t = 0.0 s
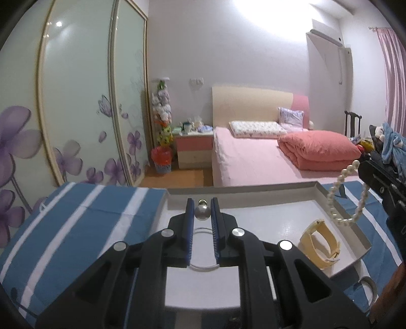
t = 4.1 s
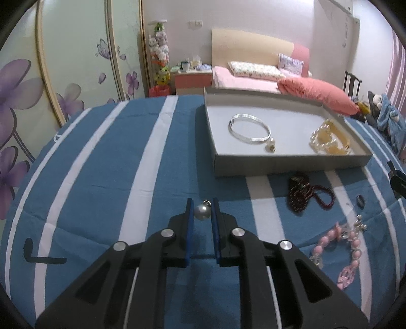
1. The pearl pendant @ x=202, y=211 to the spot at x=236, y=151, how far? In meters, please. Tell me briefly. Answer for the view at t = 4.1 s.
Around 0.11 metres, point to point.
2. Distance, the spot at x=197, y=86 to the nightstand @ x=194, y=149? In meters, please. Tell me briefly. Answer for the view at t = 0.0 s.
0.85 metres or so.
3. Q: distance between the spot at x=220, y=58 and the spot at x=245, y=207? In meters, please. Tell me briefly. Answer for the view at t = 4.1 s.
approx 2.07 metres
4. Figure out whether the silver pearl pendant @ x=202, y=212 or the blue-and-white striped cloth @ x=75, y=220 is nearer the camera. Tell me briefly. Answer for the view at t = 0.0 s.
The silver pearl pendant, I think.
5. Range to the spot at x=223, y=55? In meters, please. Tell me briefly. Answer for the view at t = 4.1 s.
It's about 1.62 metres away.
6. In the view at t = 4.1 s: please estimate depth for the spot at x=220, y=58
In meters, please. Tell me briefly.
Depth: 1.65 metres.
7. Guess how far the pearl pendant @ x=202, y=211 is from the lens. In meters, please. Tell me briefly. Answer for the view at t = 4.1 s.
Roughly 0.11 metres.
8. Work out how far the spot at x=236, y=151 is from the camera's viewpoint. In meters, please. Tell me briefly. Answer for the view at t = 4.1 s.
Its depth is about 0.20 metres.
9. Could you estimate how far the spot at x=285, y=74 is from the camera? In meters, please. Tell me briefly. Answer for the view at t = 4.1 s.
It's 1.49 metres away.
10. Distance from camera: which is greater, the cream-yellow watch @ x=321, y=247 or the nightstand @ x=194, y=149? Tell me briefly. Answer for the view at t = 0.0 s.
Looks like the nightstand.
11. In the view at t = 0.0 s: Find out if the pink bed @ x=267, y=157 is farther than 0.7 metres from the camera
Yep
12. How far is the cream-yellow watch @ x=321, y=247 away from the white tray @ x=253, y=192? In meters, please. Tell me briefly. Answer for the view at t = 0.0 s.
Just about 0.16 metres.
